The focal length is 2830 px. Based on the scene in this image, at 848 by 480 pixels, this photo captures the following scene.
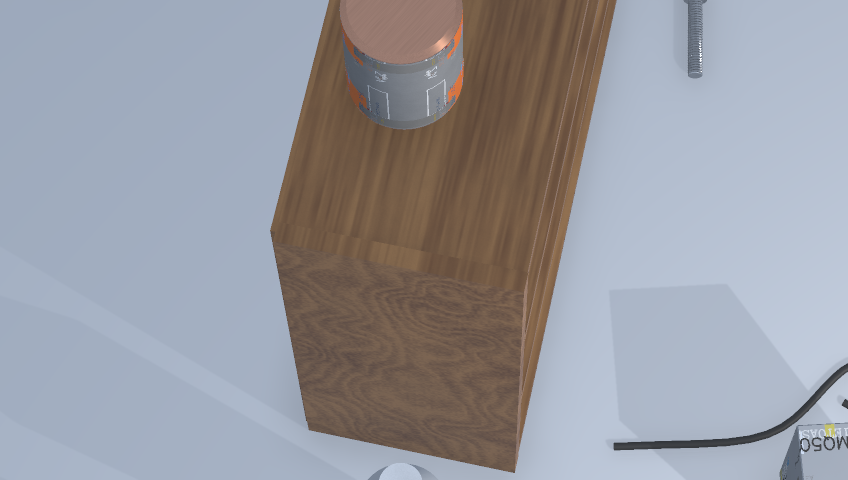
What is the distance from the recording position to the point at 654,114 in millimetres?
2233

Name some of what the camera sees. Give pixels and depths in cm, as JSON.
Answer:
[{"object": "can", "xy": [403, 59], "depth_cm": 168.7}]

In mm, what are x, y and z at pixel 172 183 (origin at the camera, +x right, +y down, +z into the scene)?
(-197, -44, 2219)

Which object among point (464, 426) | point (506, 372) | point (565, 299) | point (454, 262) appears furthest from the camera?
point (565, 299)

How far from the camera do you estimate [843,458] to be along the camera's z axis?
78.83 inches

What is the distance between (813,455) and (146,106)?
0.608 metres

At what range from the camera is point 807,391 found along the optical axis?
7.058 feet

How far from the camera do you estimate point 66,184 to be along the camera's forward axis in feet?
7.284

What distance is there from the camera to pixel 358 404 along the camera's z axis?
205.4 cm

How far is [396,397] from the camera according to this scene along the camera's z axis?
2.017m

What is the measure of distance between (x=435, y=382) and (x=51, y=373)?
0.357 metres

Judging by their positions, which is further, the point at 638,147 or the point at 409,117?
the point at 638,147

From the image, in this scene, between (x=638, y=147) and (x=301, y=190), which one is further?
(x=638, y=147)

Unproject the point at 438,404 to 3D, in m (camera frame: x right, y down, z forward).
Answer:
(0.010, 0.117, 2.010)

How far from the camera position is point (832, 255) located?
2189mm

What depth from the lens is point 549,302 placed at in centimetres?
216.6

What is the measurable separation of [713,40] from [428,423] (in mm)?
419

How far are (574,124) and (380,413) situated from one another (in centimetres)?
25.5
